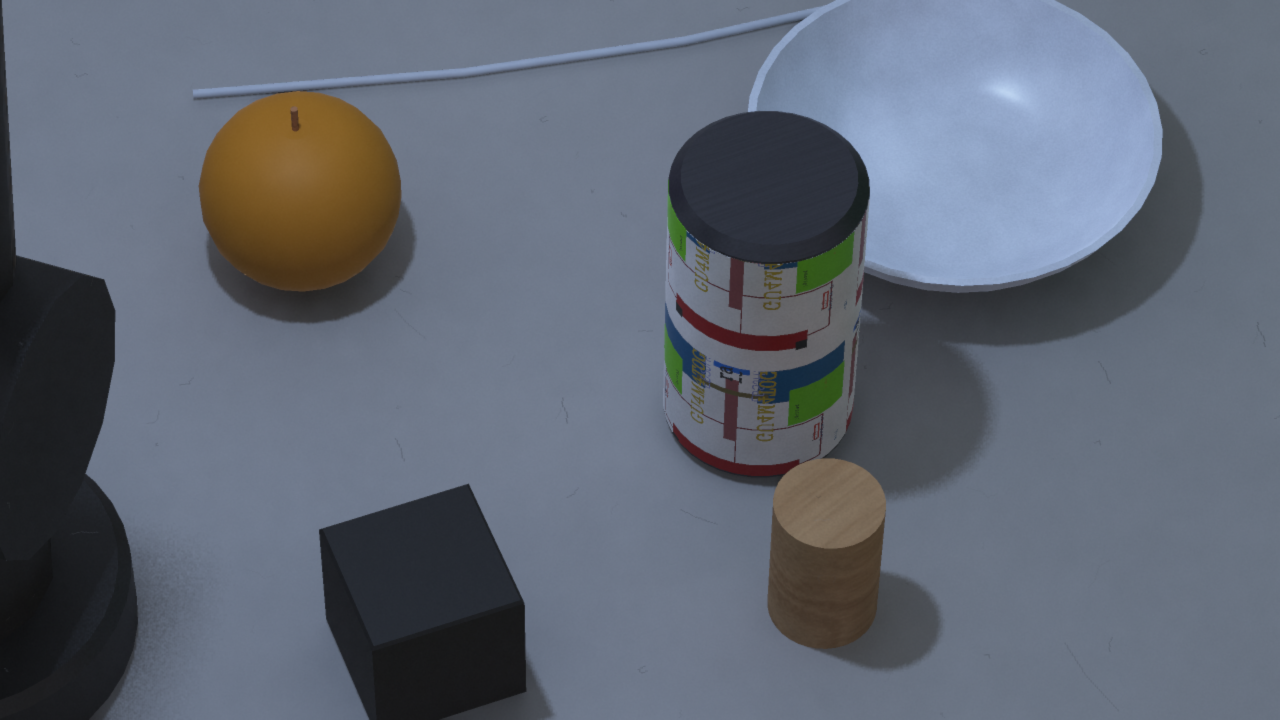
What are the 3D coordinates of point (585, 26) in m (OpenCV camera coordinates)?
(-0.020, -0.125, 1.600)

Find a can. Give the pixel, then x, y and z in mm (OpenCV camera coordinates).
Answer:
(763,291), at (40, -22, 1384)

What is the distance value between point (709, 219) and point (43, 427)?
0.229m

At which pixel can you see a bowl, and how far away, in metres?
(975,132), 1.563 metres

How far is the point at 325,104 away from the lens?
149.0 cm

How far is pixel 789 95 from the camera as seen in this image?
154.8 centimetres

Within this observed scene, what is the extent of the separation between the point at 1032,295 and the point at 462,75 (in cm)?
23.0

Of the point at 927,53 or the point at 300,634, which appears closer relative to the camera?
the point at 300,634

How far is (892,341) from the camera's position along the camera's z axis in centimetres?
150.5

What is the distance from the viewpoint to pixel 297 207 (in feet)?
4.819

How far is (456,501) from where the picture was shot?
1.394m

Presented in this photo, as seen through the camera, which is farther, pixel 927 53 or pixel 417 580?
pixel 927 53

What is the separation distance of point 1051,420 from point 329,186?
0.263m

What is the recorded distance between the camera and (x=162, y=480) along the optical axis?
146.3 cm

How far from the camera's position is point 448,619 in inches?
53.69

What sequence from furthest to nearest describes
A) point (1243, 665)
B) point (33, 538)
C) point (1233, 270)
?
1. point (1233, 270)
2. point (1243, 665)
3. point (33, 538)

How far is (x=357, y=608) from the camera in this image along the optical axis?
1.366m

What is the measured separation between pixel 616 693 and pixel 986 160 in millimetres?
269

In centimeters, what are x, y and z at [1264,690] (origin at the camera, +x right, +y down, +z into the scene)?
(20.7, 10.9, 141.3)
